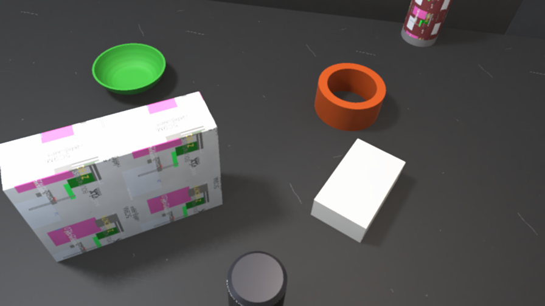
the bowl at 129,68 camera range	73.7 centimetres
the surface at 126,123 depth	46.4 centimetres
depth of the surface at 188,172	50.4 centimetres
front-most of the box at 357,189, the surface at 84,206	The surface at 84,206
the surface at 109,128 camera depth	45.9 centimetres
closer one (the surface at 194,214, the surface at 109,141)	The surface at 109,141
